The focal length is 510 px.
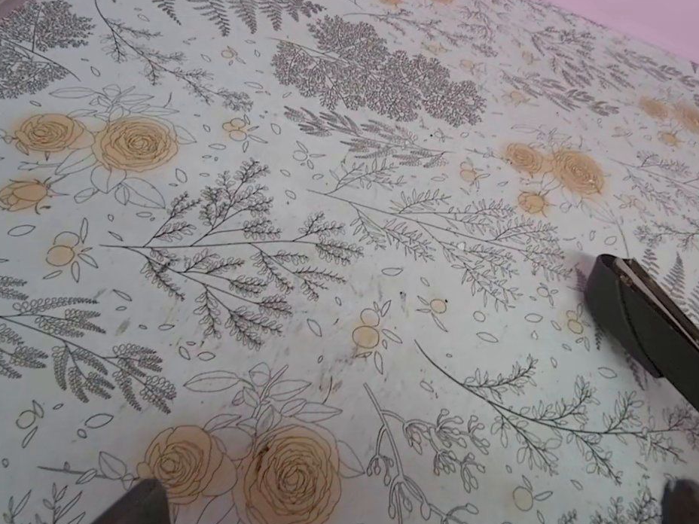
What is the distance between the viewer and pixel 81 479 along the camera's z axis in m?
0.199

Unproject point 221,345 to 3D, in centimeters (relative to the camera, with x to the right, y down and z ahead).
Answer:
(-5.3, 3.3, 23.3)

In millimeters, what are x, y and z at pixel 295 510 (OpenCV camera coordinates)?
(-18, 86, 202)

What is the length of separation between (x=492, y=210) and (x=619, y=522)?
0.165m

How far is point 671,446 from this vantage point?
0.237m

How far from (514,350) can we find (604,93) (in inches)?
10.70

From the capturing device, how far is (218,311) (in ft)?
0.791

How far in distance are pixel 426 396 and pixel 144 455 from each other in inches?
4.48

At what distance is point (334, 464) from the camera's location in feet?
0.697

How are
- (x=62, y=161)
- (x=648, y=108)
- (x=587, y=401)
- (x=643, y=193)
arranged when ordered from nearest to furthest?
(x=587, y=401) < (x=62, y=161) < (x=643, y=193) < (x=648, y=108)

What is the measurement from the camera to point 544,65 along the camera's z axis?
409 mm

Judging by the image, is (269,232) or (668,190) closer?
(269,232)

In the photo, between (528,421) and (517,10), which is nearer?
(528,421)

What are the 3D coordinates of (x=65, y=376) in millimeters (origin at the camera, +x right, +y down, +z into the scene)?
(-107, 40, 217)

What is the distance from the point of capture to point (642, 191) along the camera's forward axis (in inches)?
13.42

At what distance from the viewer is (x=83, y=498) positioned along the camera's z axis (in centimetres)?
19.6

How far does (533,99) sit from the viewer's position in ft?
1.245

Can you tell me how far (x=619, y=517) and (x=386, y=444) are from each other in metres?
0.107

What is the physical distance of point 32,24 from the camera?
0.322 metres

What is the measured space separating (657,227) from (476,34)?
0.216m

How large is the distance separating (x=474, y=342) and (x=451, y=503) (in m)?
0.071

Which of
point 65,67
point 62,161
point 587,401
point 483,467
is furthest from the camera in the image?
point 65,67

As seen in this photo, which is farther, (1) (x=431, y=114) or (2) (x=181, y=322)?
(1) (x=431, y=114)
